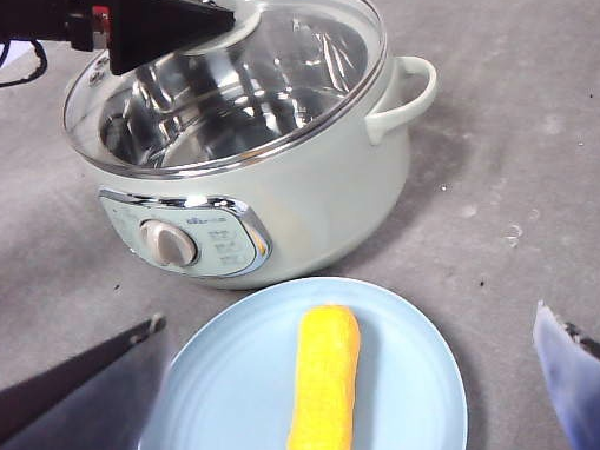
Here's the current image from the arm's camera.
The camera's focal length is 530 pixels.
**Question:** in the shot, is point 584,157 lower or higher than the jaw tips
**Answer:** Higher

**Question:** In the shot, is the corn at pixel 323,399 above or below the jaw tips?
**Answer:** Below

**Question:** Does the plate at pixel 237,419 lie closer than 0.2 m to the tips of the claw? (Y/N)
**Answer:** N

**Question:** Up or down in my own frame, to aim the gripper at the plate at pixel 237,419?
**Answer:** Down

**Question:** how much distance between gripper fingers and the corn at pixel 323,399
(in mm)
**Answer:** 204 mm

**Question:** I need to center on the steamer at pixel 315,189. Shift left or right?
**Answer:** Left

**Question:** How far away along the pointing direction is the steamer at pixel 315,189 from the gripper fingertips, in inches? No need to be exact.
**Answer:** 9 in

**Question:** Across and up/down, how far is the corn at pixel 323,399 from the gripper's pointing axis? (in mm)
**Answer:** Left by 21 mm / down by 141 mm

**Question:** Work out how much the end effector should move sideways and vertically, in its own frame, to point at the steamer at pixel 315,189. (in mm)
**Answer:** Left by 28 mm / down by 29 mm

